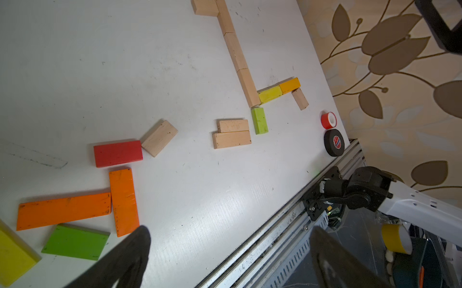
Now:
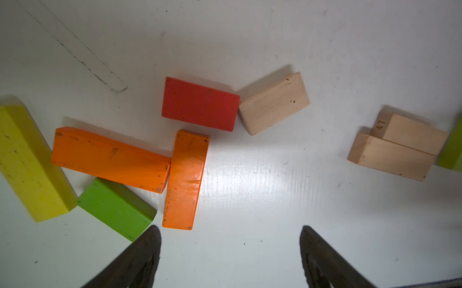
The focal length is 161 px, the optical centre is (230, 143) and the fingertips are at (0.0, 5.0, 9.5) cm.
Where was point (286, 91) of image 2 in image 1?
[163, 129]
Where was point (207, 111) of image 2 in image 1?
[124, 154]
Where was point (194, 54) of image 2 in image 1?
[106, 130]
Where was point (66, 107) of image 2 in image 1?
[20, 191]
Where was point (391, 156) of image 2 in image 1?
[230, 138]
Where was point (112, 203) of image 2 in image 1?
[73, 238]
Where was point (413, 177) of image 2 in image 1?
[246, 143]
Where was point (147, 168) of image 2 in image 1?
[95, 201]
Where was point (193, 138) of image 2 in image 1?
[121, 171]
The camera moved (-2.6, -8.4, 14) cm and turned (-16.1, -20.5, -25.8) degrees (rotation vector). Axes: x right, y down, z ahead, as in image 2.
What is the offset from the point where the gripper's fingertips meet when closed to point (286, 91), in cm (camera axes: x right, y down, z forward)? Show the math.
In image 1: (163, 129)
Lens distortion: small
Corrected for the turn = (163, 129) rotated by (16.1, 20.5, 25.8) degrees = (243, 69)
Parallax in x = 243 − 286 = -43 px
Pixels from centre = 243 − 230 = 13 px
Depth = (focal length × move right − pixels from centre × move ahead) ÷ parallax = (161 × (-2.6) − 13 × 14) ÷ (-43) = (-418.6 − 182) ÷ (-43) = -600.6 ÷ (-43) = 14.0 cm
Right of the camera ≈ 4.9 cm
Down from the camera ≈ -4.3 cm
Offset = (right, down, depth) − fingertips = (4.9, -4.3, 14.0) − (0.0, 5.0, 9.5) = (4.9, -9.3, 4.5) cm
Would closing now pinch that exact spot? no
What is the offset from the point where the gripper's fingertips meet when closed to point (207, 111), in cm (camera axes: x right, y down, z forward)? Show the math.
In image 1: (124, 154)
Lens distortion: small, but non-square pixels can throw off triangulation
Estimated depth ≈ 13.2 cm
Right of the camera ≈ -1.8 cm
Down from the camera ≈ -2.5 cm
Offset = (right, down, depth) − fingertips = (-1.8, -2.5, 13.2) − (0.0, 5.0, 9.5) = (-1.8, -7.5, 3.7) cm
Would closing now pinch that exact spot? no
